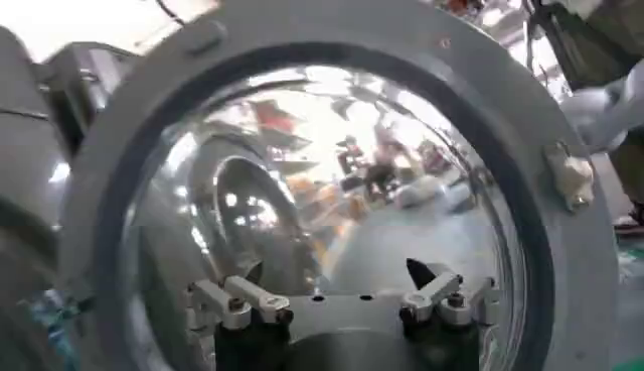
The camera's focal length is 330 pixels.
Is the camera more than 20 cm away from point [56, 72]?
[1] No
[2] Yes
2
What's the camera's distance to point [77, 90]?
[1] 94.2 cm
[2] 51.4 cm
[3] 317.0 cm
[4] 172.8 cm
2
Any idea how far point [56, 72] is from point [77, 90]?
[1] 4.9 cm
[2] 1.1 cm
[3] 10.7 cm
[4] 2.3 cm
1
